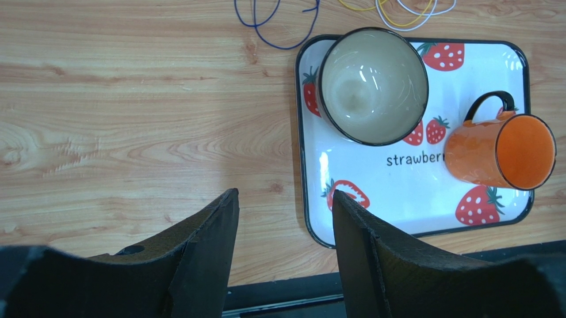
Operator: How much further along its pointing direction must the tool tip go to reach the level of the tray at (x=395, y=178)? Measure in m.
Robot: around 0.153 metres
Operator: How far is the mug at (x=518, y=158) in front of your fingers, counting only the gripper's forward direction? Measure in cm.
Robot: around 16.2 centimetres
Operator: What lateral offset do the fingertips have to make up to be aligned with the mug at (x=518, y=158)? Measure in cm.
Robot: right 30.0 centimetres
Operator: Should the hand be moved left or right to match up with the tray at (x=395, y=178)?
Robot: right
